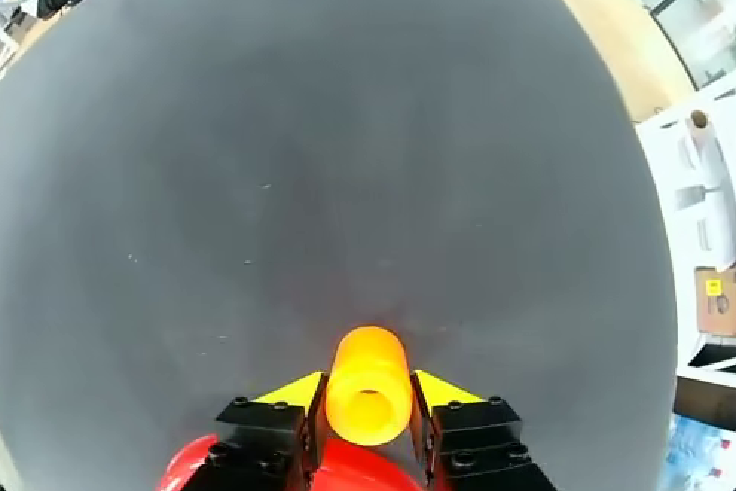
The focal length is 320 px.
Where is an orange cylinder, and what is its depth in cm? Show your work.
Position in the image: (368, 362)
Edges: (327, 386), (411, 386)
Apparent size = 411 - 327 = 84 px
Physical size: about 2.7 cm
Distance from the camera = focal length * physical size / apparent size = 320 * 2.7 / 84 = 10.3 cm
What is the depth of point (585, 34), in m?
0.175
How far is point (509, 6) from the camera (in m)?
0.167
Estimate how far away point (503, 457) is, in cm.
6.4
